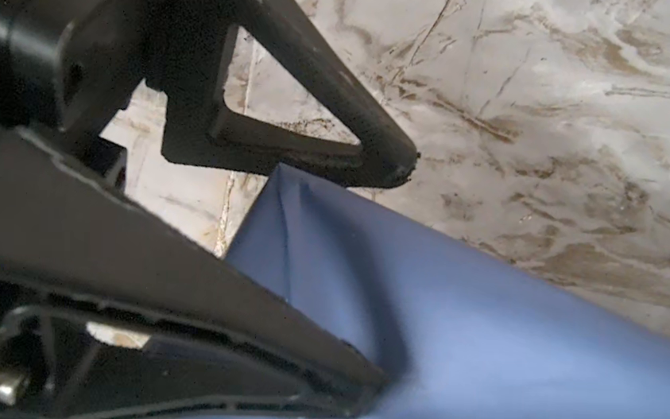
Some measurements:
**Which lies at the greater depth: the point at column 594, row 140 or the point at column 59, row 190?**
The point at column 594, row 140 lies farther out.

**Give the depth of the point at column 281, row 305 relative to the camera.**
It's roughly 9.3 centimeters from the lens.

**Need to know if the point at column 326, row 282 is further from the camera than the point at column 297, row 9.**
No

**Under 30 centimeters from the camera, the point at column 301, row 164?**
Yes

